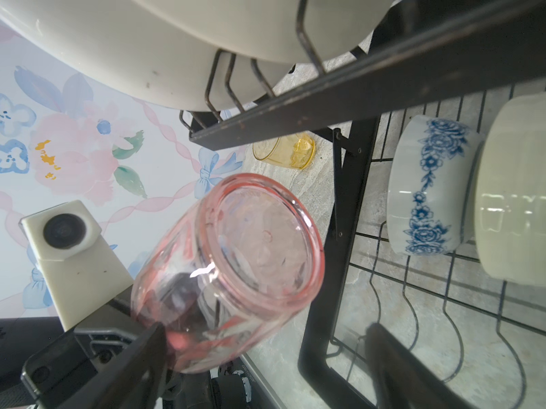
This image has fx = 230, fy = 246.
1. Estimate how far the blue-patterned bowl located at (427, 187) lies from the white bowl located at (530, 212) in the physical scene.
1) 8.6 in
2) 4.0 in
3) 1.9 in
3)
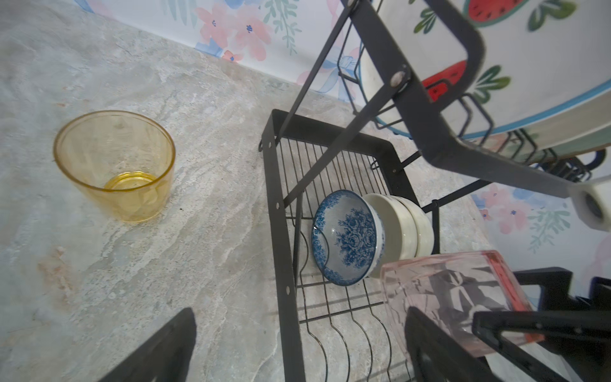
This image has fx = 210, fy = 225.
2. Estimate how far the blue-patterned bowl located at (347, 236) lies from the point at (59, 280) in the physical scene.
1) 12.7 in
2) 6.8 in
1)
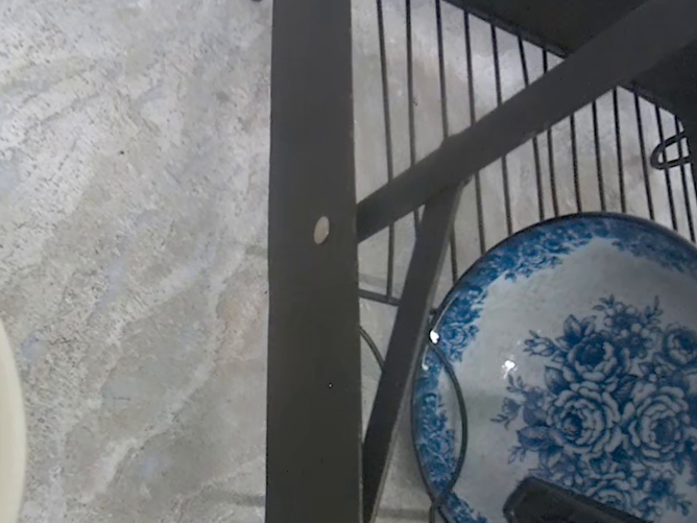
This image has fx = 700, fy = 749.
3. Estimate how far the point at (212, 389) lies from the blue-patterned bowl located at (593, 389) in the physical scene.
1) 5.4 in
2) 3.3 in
1)
